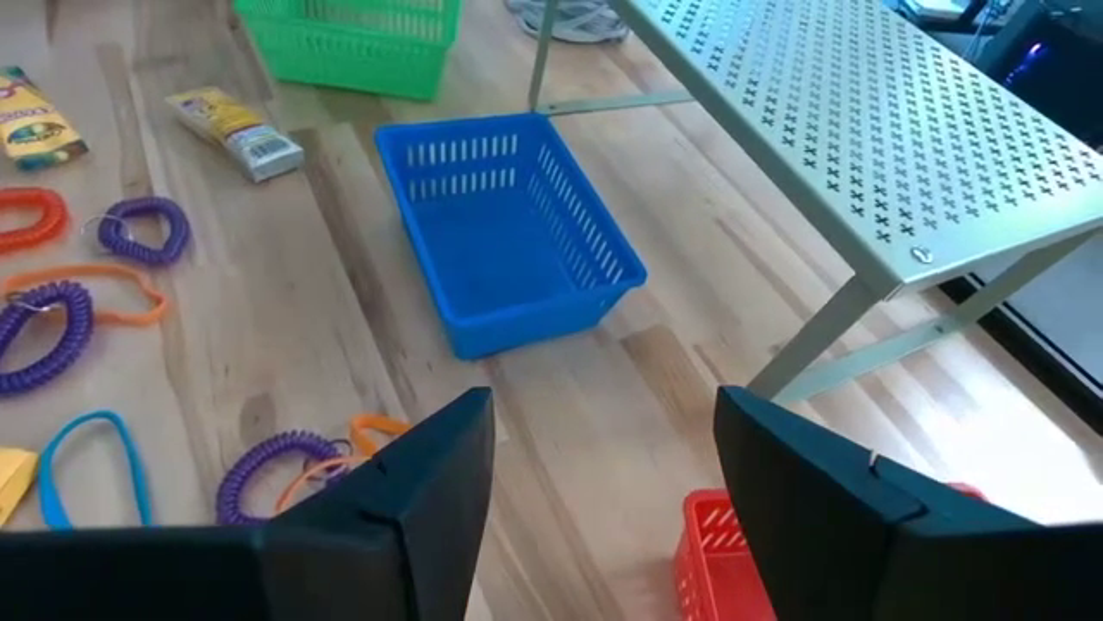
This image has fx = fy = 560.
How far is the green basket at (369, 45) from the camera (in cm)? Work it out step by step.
Real size ~ 14.2 cm
Opposite edges: (259, 50), (447, 50)
Apparent size = 447 - 259 = 188 px
Distance = focal length * real size / apparent size = 560 * 14.2 / 188 = 42.3 cm
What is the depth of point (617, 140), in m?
0.475
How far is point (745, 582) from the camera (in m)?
0.268
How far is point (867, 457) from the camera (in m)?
0.074
